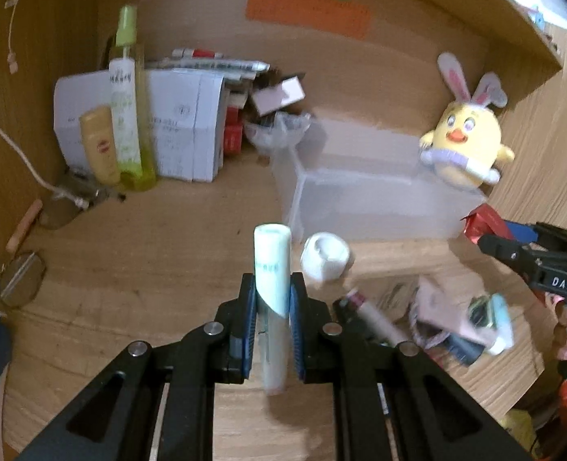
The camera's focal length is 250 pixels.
1. Does the tube at [272, 272] appear closer to the camera than point [283, 18] in this picture? Yes or no?
yes
2. Does point [461, 168] or point [239, 223] sit farther from the camera?
point [461, 168]
3. dist point [327, 350] to the tube at [272, 272]? Give it in centimetres. Leave out the unit.
4.1
4. What's the z-distance of point [104, 42] from the camera? Give it in centimetres. Leave out the unit.
21.2
5. What's the depth of point [398, 321] in this frame? Give it in centimetres. Leave out the unit.
18.6
6. Estimate how far from the lens point [327, 350] is. Give it in centimetres. Leave out the unit.
7.3
7. Tell me the distance from the camera to point [123, 81]. Give it in centimetres. Leave out the unit.
17.7
